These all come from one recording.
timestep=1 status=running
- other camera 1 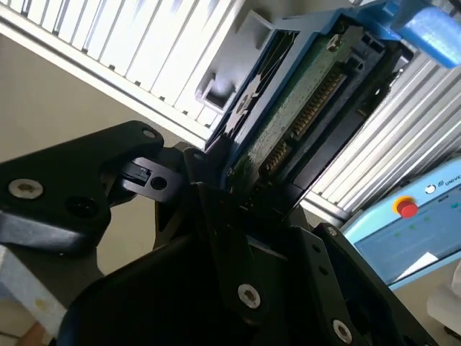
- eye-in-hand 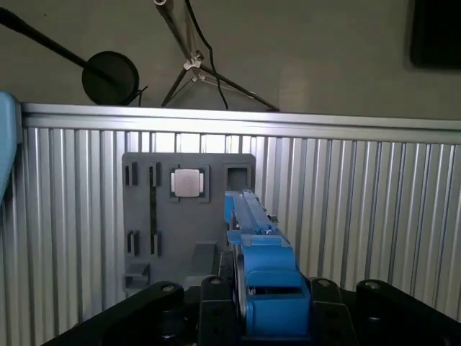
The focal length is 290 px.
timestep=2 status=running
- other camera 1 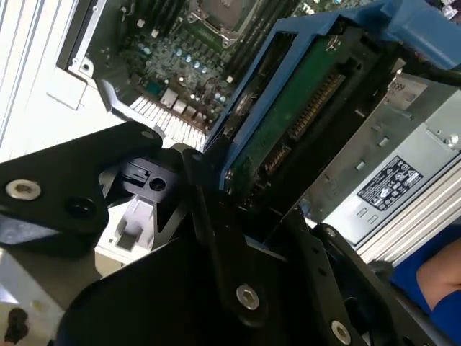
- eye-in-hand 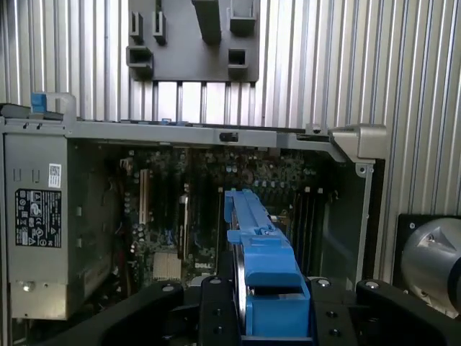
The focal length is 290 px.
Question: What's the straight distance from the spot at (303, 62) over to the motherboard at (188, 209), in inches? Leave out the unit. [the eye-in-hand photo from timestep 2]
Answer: 11.9

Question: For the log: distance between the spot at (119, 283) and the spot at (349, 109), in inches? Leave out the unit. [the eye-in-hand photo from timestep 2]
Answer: 18.6

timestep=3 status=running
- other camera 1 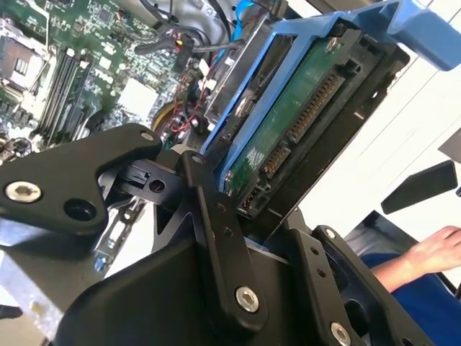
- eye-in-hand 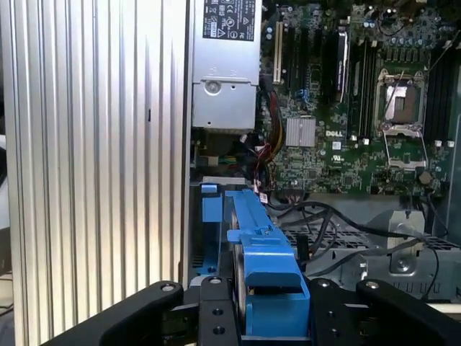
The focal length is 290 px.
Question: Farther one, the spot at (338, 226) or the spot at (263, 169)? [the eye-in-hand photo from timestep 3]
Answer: spot at (338, 226)

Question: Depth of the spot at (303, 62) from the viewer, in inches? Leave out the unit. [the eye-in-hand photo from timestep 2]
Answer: 18.3

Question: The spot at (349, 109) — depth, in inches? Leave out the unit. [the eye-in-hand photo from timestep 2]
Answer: 18.5

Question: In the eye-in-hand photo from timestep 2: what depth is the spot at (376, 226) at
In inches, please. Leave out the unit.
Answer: 12.9

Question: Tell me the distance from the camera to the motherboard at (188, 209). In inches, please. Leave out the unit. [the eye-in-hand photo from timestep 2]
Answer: 16.2

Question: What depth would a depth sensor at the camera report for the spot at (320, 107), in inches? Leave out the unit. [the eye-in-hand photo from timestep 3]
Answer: 17.4

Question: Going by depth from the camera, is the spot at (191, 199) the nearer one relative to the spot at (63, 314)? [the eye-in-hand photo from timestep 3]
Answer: yes

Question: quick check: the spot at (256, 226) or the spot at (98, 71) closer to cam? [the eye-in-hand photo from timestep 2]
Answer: spot at (256, 226)

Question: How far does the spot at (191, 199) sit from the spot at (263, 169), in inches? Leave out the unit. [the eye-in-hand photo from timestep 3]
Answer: 5.2

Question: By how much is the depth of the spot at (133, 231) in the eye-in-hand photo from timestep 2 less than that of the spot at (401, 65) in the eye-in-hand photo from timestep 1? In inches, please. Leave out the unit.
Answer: 31.1

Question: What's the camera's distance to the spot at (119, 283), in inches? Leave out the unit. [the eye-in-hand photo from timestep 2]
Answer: 18.0

